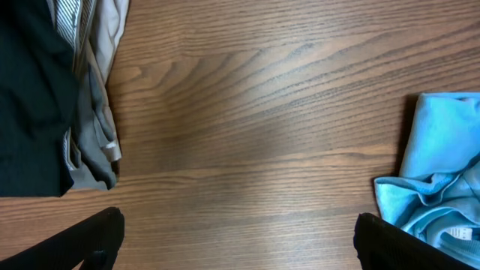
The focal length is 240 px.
(1) to point at the black garment near <39, 83> how must the gripper move in left right and up down
(in millimeters)
Solution: 130 mm to the left / 34 mm up
(2) Are my fingertips within 500 mm of the blue cloth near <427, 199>? Answer yes or no.
Solution: Yes
(3) The black garment near <39, 83> — depth in millimeters?
Solution: 156 mm
